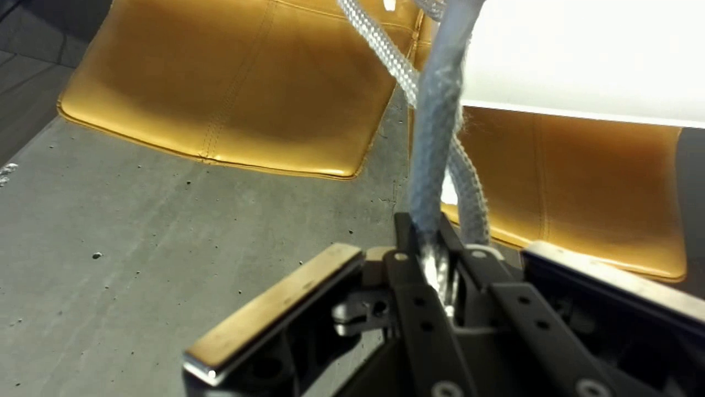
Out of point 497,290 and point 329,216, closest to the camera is point 497,290.
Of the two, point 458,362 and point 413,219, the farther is point 413,219.
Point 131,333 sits 437mm from the camera.
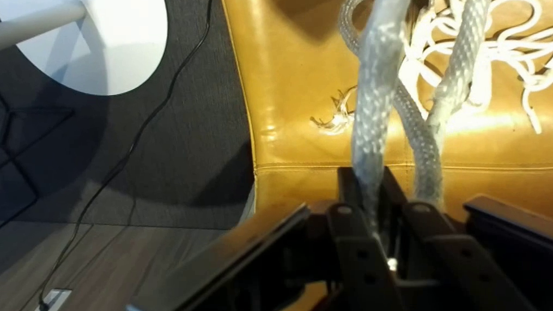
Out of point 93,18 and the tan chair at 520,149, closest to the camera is the tan chair at 520,149.
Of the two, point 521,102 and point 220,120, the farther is point 220,120.
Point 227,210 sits 1643mm from the camera.
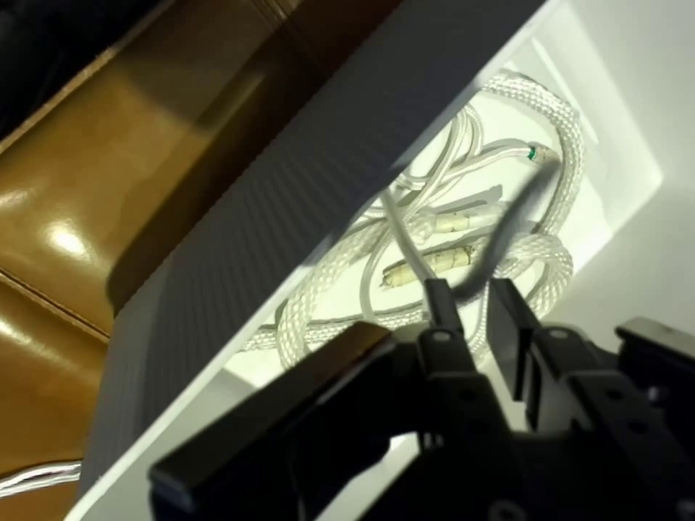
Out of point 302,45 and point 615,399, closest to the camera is point 615,399.
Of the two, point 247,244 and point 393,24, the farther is point 393,24.
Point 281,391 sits 107mm from the camera.
